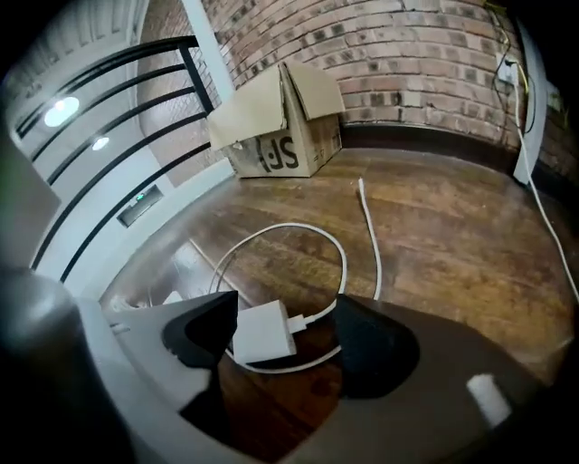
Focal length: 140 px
Say whether the surface at <213, 215> is located less than 80 centimeters from the camera that shot this.
A) No
B) Yes
B)

Which is the more distant of the surface at <204, 223> and the charger at <264, 333>?
A) the surface at <204, 223>
B) the charger at <264, 333>
A)

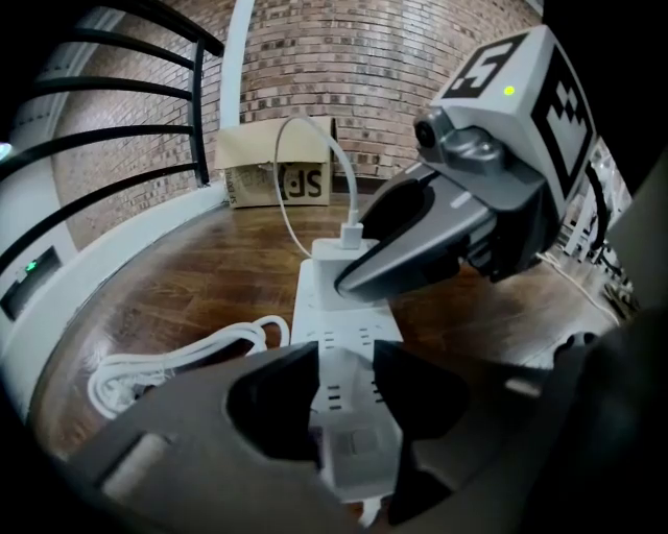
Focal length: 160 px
Say whether the power strip at <349, 312> is located less than 6 centimeters from the camera that shot this.
A) Yes
B) No
B)

Which is the more distant of the surface at <381, 313> and the surface at <295, 126>?
A) the surface at <381, 313>
B) the surface at <295, 126>
B)

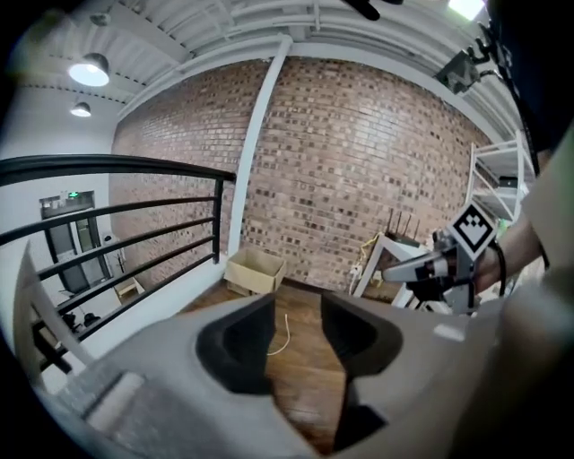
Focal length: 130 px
Say whether the brick wall at <359, 153> is located less than 230 centimeters from the camera that shot this.
A) No
B) Yes
B)

Which is the more distant of the surface at <272, 270> and the surface at <169, 215>?
A) the surface at <169, 215>
B) the surface at <272, 270>
A)

